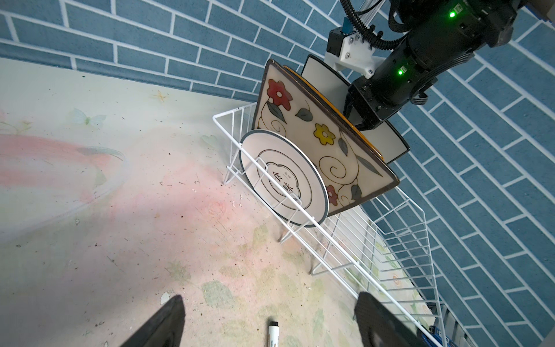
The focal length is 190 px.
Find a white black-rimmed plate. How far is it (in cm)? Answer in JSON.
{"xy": [395, 143], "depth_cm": 29.1}
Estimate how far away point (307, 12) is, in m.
0.488
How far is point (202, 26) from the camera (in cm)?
40.7
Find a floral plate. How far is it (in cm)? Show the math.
Location: (330, 143)
Edge pixels: (262, 81), (368, 199)
Apparent size = √((368 − 262)² + (199 − 81)²) = 159 px
Real size ≈ 21.5 cm
Depth = focal length × real size / apparent size = 190 × 21.5 / 159 = 25.7 cm
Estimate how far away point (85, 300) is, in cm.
20.5
